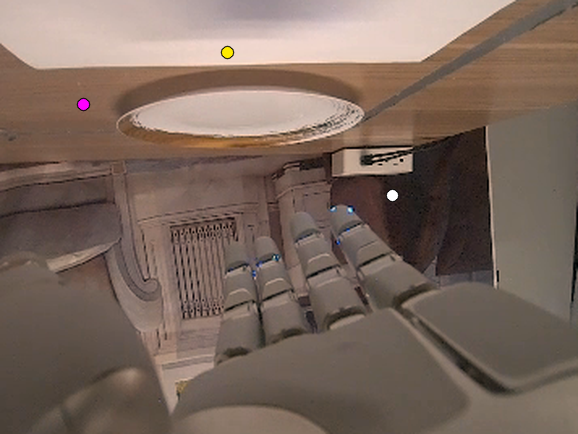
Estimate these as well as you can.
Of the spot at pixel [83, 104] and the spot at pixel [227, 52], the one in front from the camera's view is the spot at pixel [227, 52].
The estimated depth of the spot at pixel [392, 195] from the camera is 0.837 meters.
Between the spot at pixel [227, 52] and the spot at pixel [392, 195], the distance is 0.650 meters.
